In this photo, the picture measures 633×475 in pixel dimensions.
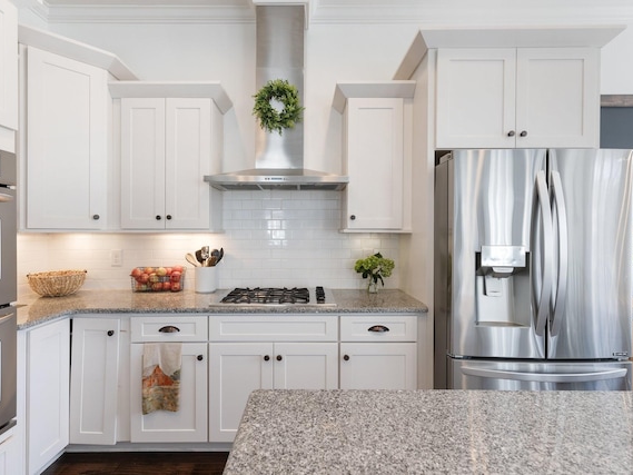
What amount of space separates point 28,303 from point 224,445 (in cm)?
146

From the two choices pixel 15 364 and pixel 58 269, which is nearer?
pixel 15 364

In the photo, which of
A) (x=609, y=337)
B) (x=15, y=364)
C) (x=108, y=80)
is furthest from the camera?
(x=108, y=80)

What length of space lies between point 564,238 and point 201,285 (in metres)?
2.23

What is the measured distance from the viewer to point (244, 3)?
297 centimetres

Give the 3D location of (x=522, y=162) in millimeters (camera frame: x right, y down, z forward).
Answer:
(1036, -375, 2022)

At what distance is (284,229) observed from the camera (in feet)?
10.1

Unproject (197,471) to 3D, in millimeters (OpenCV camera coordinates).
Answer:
(-674, 1325, 2317)

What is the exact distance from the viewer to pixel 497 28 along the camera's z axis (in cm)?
218

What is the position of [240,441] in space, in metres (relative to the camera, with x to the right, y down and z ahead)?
(-0.15, 0.39, 0.79)

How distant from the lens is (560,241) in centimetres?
198

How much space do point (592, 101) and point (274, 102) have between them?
1.93 m

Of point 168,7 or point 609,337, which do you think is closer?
point 609,337

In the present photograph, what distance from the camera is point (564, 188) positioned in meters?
2.01

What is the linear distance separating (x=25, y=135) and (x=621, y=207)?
10.7ft

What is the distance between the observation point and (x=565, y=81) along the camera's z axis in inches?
89.1

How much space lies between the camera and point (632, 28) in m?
2.91

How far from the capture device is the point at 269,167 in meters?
2.89

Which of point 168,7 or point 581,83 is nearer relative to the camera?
point 581,83

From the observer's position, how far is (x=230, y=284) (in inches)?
122

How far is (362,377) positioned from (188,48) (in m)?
2.65

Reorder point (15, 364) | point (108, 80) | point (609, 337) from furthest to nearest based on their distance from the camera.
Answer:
point (108, 80)
point (609, 337)
point (15, 364)

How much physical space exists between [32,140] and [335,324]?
81.2 inches
